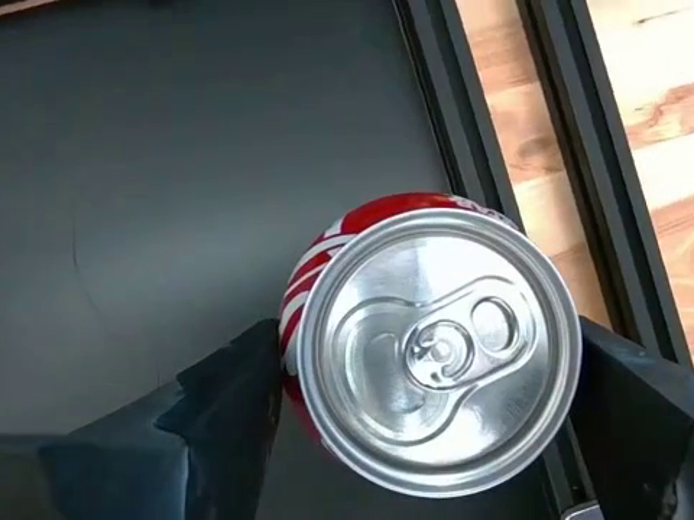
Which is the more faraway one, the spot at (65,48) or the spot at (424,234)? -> the spot at (65,48)
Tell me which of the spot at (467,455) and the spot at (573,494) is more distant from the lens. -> the spot at (573,494)
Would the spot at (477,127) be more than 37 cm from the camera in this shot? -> no
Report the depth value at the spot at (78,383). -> 20.7 cm
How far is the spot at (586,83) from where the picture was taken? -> 19.6 cm
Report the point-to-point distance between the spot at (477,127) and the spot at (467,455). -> 15.2 cm
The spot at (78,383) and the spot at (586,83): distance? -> 25.4 cm
